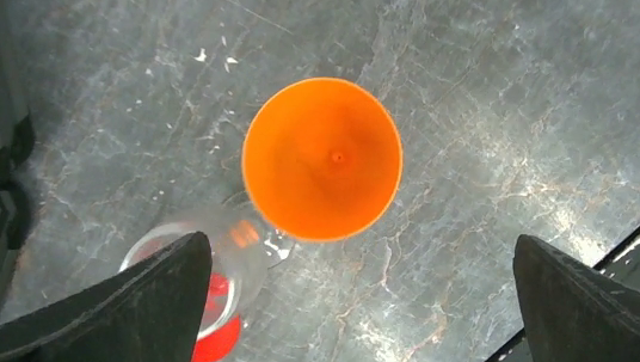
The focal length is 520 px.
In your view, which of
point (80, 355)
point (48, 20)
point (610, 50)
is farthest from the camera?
point (48, 20)

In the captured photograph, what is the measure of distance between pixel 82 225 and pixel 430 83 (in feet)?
1.04

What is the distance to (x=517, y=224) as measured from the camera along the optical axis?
41.8 centimetres

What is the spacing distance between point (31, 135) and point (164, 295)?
347 mm

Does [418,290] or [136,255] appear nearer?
[136,255]

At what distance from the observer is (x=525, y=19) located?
407 millimetres

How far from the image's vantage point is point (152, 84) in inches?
17.46

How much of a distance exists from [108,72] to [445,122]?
0.930ft

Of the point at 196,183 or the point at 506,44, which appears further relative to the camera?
the point at 196,183

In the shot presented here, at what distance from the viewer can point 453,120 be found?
0.42 m

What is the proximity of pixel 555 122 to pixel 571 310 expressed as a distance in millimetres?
347

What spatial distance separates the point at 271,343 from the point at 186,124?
0.20 metres

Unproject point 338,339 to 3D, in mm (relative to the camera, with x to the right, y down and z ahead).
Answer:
(17, 135, 440)

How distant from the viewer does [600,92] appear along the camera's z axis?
0.40 metres

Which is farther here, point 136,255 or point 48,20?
point 48,20

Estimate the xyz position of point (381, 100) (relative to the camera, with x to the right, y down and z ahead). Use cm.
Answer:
(5.1, -6.6, 42.4)

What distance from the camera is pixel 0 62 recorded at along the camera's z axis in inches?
13.67

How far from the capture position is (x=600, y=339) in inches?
3.51

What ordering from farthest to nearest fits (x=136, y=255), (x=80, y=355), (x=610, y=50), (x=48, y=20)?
(x=48, y=20), (x=610, y=50), (x=136, y=255), (x=80, y=355)

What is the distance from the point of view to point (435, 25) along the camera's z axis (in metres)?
0.41

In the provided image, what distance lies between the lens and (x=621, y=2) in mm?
398

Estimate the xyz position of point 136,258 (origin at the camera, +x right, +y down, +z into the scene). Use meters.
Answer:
(-0.091, 0.039, 0.269)

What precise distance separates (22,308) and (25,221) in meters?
0.08
